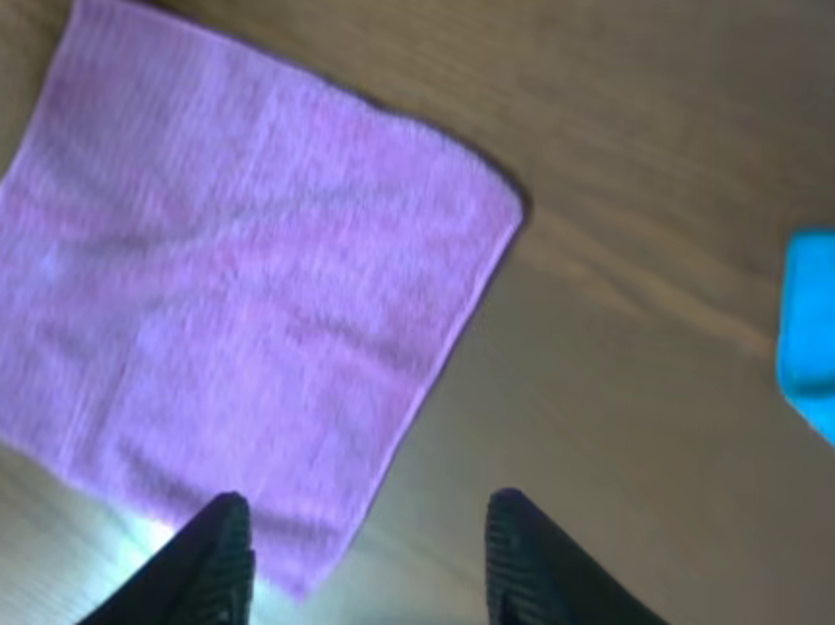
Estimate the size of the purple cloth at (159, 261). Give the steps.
Actual size: about 30.0 cm
Edges: (0, 182), (425, 393)
Size in pixels = sqrt((425 - 0)^2 + (393 - 182)^2) = 474 px
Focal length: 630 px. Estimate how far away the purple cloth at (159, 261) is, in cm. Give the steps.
Depth = focal length * actual size / size in pixels = 630 * 30.0 / 474 = 39.9 cm
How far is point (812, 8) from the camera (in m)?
0.329
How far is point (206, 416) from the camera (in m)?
0.370
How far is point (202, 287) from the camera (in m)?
0.375
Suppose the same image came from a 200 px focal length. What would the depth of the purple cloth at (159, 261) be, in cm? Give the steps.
Depth = focal length * actual size / size in pixels = 200 * 30.0 / 474 = 12.7 cm
